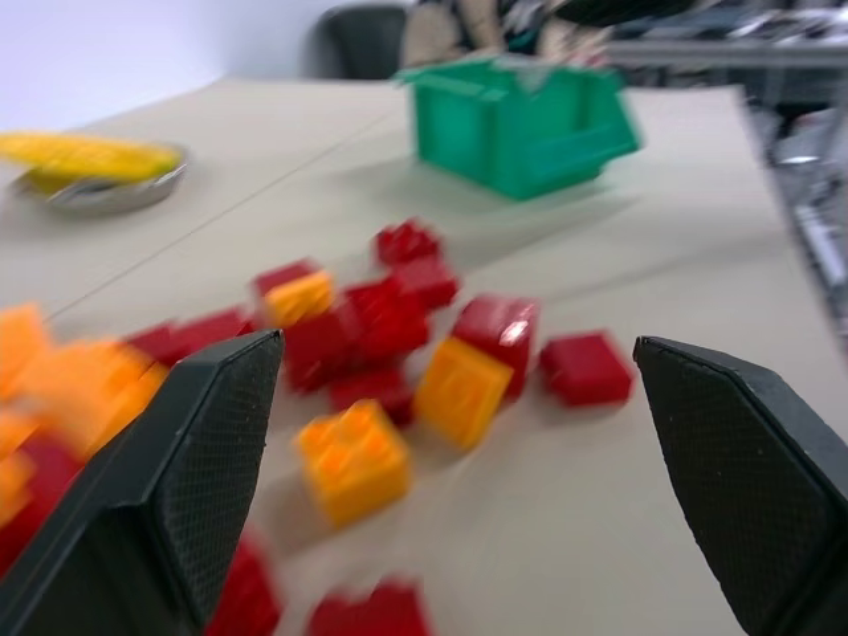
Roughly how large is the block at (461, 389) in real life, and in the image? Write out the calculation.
Actual size ≈ 3.6 cm
Endpoints: (439, 434), (480, 352)
Apparent size = √((480 - 439)² + (434 - 352)²) = 92 px
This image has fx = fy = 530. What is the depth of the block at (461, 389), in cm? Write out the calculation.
Distance from the camera = focal length × actual size / apparent size = 530 × 3.6 / 92 = 20.7 cm
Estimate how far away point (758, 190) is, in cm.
40.8
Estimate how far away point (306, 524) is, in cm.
17.4
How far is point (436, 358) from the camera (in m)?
0.214
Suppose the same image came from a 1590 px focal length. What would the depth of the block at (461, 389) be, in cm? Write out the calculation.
Distance from the camera = focal length × actual size / apparent size = 1590 × 3.6 / 92 = 62.2 cm
